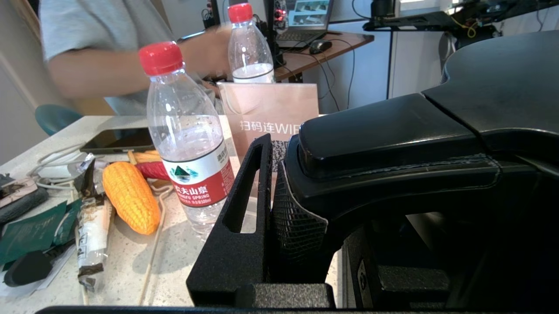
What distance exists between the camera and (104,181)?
0.377 meters

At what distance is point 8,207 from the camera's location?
0.402 m

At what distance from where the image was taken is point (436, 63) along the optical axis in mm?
1538

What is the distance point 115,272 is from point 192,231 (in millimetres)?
90

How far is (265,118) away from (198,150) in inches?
2.87

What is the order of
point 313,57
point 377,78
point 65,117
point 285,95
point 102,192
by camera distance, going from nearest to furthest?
1. point 285,95
2. point 102,192
3. point 65,117
4. point 313,57
5. point 377,78

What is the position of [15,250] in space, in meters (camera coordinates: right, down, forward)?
(-0.311, 0.105, 0.330)

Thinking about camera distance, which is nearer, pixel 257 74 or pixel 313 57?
pixel 257 74

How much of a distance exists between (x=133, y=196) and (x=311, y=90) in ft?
0.833

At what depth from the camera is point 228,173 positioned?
0.289m

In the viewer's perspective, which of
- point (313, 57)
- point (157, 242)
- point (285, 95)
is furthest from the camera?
point (313, 57)

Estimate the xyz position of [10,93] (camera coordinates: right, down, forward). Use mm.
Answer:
(-1429, -360, 1489)

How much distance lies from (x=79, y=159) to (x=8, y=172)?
19.1 cm

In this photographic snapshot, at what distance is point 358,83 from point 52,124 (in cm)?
163.5

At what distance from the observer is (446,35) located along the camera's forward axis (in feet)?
3.834

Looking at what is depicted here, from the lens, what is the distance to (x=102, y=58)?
0.545 m

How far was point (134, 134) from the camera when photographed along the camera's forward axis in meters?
0.569

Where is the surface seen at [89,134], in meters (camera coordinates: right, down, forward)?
(-0.412, -0.057, 0.608)

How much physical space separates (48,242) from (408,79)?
6.046 ft

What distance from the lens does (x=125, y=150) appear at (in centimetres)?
52.1

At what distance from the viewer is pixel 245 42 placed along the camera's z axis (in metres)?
0.389

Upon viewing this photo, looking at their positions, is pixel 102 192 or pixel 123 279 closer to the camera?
pixel 123 279

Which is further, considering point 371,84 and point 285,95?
point 371,84
